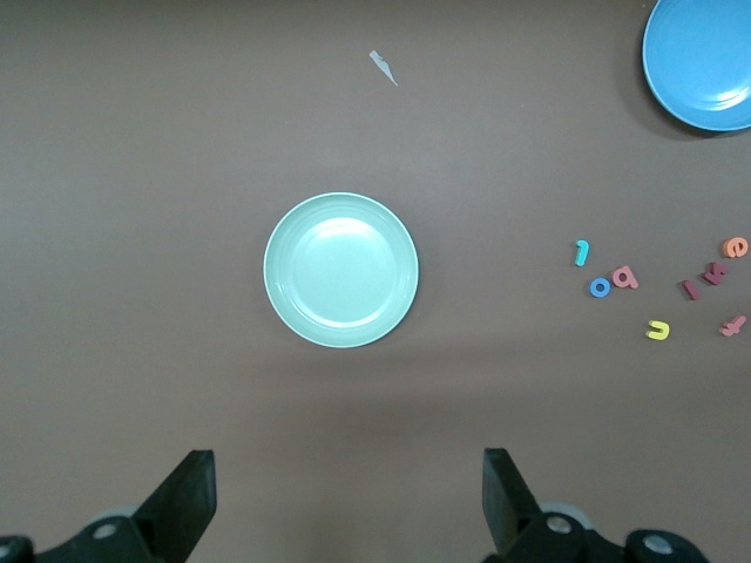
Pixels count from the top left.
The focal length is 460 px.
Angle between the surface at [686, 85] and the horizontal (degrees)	3
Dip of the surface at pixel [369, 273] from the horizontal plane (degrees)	2
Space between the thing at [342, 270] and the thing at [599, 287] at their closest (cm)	22.1
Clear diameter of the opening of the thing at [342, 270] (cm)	18.5
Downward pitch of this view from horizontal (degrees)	84
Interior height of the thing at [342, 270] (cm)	1.7
